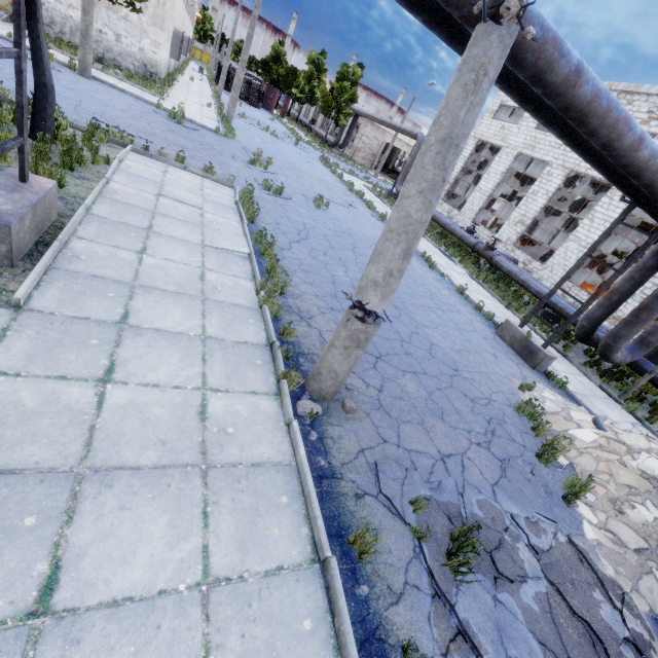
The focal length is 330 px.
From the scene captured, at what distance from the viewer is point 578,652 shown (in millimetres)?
3439

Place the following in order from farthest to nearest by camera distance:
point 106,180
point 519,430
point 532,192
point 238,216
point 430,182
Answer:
point 532,192
point 238,216
point 106,180
point 519,430
point 430,182

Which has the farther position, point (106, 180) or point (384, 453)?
point (106, 180)

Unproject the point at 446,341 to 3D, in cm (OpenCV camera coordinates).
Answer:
(307, 33, 857)

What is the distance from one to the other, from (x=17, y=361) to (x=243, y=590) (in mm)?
3062

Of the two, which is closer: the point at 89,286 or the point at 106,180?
the point at 89,286

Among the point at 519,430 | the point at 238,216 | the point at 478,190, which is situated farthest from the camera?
the point at 478,190

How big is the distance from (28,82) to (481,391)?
52.5 feet

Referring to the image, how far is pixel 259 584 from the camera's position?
270 centimetres

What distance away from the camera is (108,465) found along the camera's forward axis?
2.90m

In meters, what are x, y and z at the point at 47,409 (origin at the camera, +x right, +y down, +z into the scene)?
(-2.60, 0.75, 3.05)

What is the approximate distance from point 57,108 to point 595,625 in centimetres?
1584

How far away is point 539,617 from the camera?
3.56 metres

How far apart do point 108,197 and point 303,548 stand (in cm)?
736

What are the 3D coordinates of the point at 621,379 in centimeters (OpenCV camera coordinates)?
(1122, 195, 1262)

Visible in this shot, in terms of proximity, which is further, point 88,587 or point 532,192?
point 532,192

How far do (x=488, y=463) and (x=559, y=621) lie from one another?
6.51ft

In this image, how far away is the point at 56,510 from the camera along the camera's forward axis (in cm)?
251

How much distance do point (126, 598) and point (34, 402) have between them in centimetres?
193

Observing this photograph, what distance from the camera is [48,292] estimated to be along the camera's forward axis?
13.6 feet

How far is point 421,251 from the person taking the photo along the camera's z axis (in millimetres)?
15695

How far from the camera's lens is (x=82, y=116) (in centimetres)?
1005

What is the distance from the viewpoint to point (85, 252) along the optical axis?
5.06 meters
